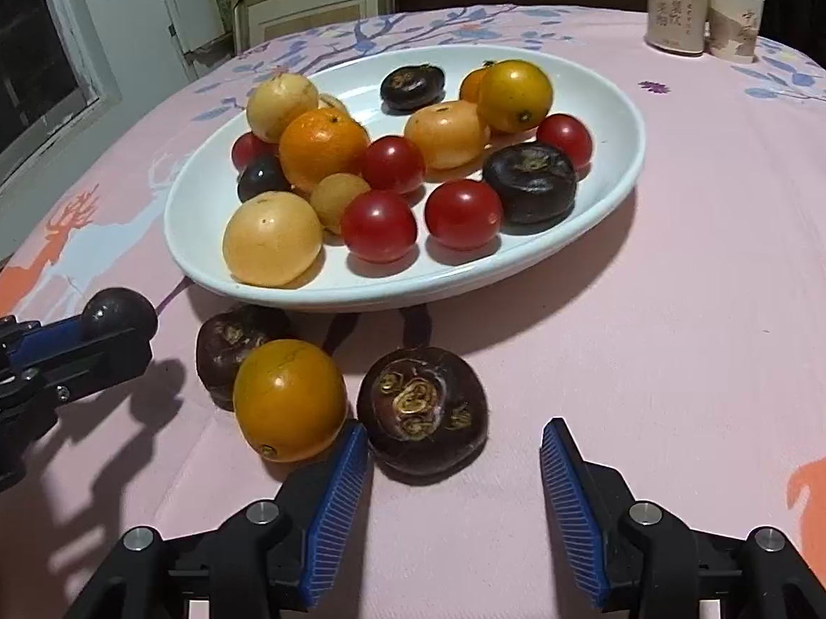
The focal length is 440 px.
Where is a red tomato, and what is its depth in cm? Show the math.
Pixel: (463, 210)
Opposite edges: (424, 214), (502, 214)
Apparent span = 502 - 424 = 78 px
Real span ≈ 3.0 cm
Distance = focal length × real span / apparent span = 440 × 3.0 / 78 = 16.9 cm
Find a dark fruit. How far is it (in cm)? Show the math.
Pixel: (424, 410)
Opposite edges: (396, 351), (451, 468)
Apparent span = √((451 - 396)² + (468 - 351)²) = 129 px
Real span ≈ 3.9 cm
Distance = focal length × real span / apparent span = 440 × 3.9 / 129 = 13.3 cm
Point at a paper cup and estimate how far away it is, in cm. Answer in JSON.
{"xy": [732, 8], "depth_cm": 29.7}
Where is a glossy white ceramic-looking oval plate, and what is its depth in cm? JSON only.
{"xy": [202, 204], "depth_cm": 20.9}
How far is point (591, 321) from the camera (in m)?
0.16
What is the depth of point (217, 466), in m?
0.14
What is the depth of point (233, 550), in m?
0.06
